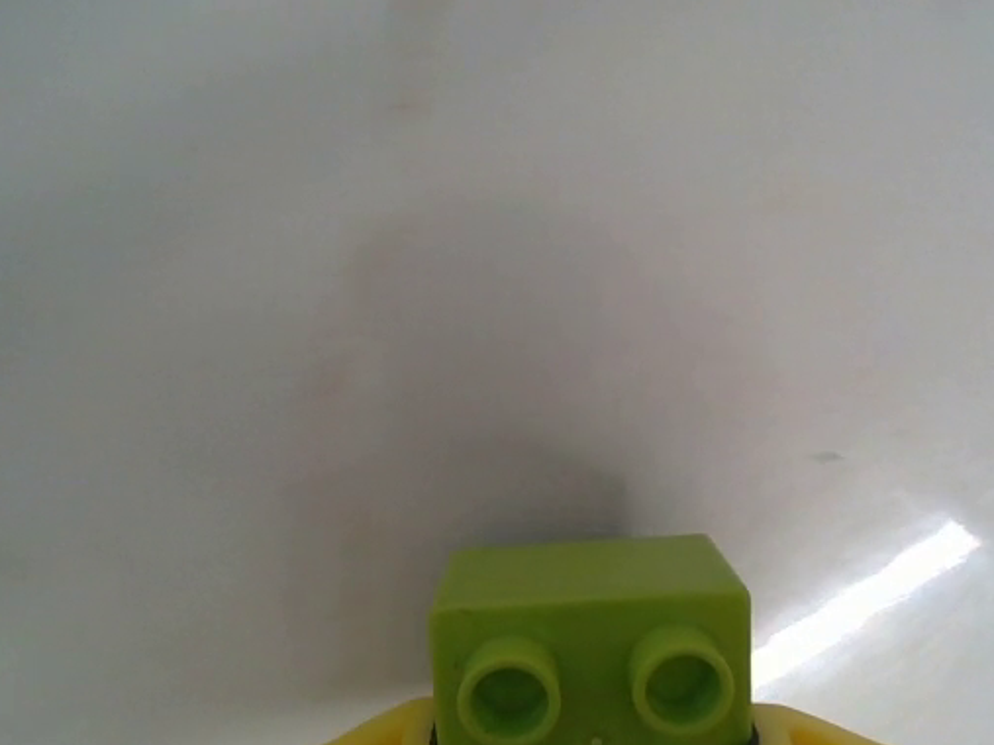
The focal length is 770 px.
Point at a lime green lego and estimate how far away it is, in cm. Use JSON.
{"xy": [593, 661], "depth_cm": 7.4}
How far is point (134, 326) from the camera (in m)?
0.091
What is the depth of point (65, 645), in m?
0.098
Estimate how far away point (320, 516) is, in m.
0.099
